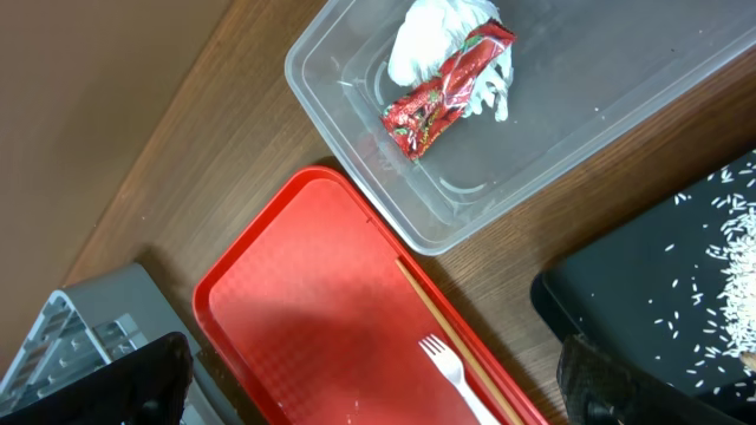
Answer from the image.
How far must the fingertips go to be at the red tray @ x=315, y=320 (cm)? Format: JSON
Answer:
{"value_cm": 36.4}
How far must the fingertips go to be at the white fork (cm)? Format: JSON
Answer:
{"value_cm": 31.5}
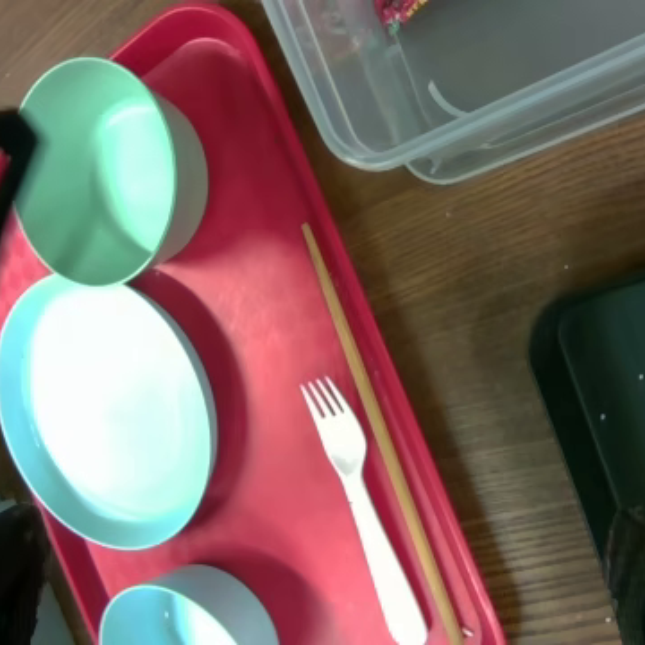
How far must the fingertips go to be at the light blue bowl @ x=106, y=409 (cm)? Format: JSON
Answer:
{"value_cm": 32.8}
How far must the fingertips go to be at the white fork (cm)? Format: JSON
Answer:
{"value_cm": 21.9}
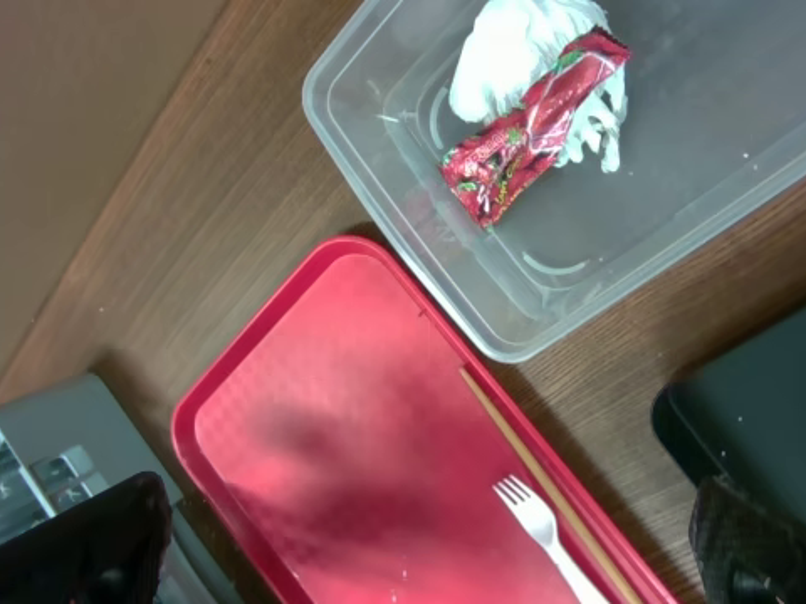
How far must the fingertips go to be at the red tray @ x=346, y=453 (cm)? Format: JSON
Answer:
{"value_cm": 36.3}
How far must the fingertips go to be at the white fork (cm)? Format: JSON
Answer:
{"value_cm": 31.4}
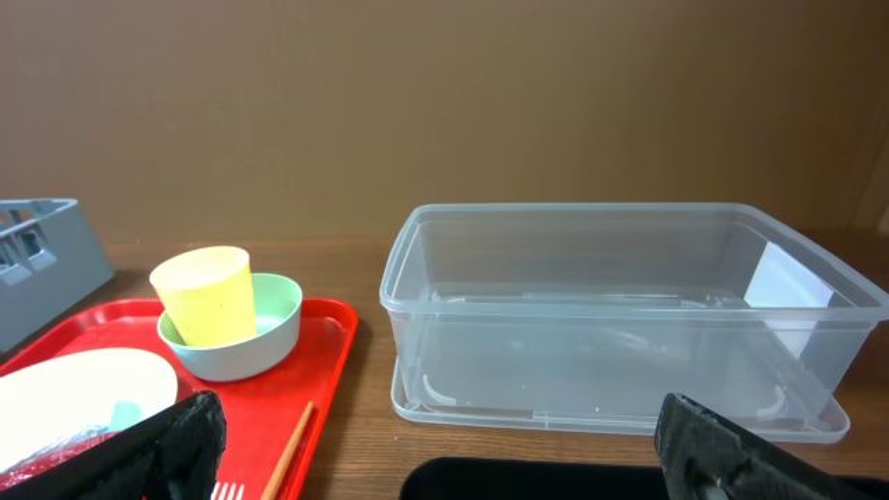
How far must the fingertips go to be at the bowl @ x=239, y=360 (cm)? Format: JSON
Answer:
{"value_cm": 31.1}
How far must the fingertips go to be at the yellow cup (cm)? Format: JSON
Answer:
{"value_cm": 33.0}
